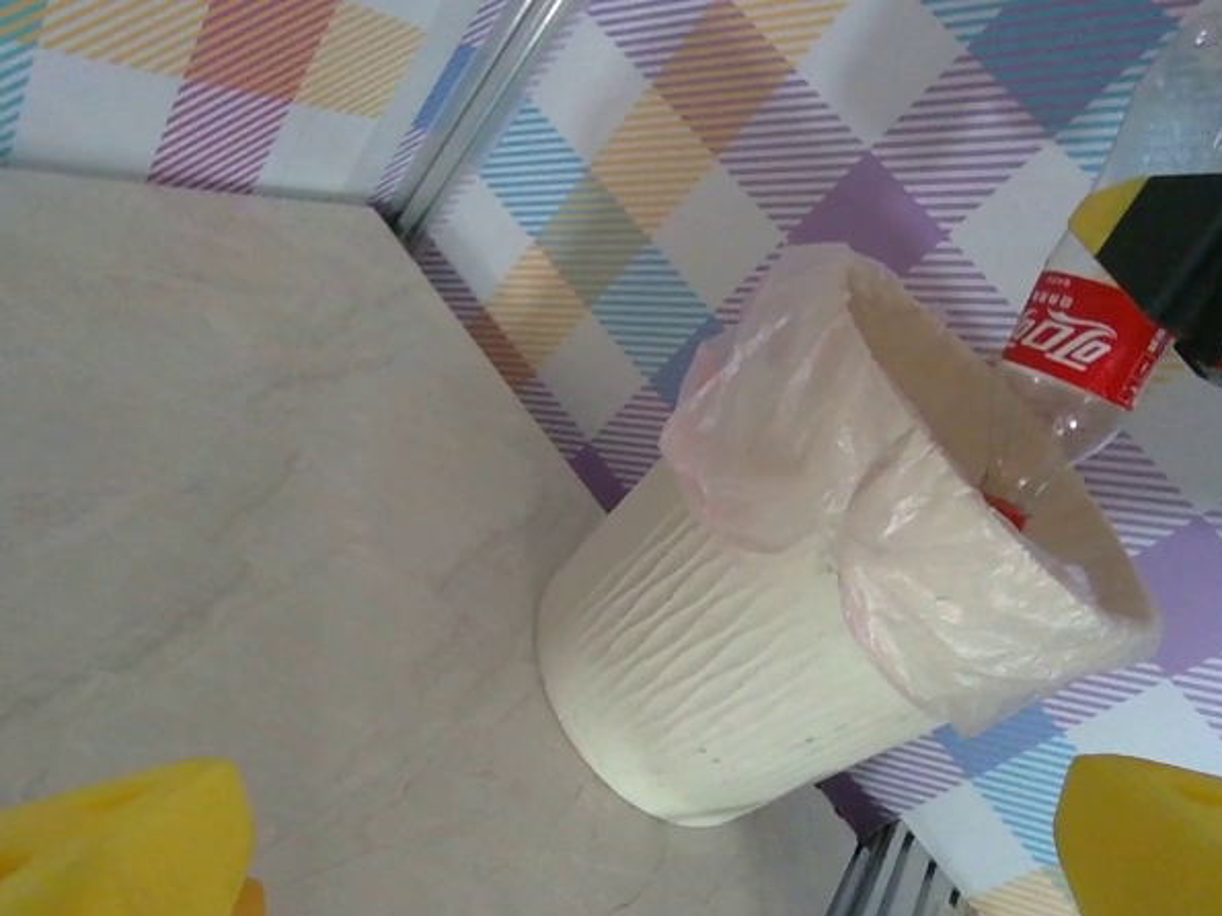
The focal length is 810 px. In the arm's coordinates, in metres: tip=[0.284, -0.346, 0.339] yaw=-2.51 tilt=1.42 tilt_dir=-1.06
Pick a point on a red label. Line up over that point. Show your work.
Red label: at (1087, 344)
Spot straight below the gripper: below the picture
Offset right in the picture ≈ 0.199 m
Offset up in the picture ≈ 0.268 m
Picture right, in the arm's axes = (cos(yaw), sin(yaw)) = (cos(-2.51), sin(-2.51)) = (-0.807, -0.590)
Picture up, in the arm's axes = (-sin(yaw), cos(yaw)) = (0.590, -0.807)
Move = offset right · picture right + offset up · picture up = 0.199 · (-0.807, -0.590) + 0.268 · (0.590, -0.807) = (-0.002, -0.334) m
New position = tip + move = (0.284, -0.346) + (-0.002, -0.334) = (0.282, -0.680) m
Distance to move = √((-0.002)² + (-0.334)²) = 0.334 m
Lined up already (within 0.02 m)? 0.334 ≥ 0.02, so no
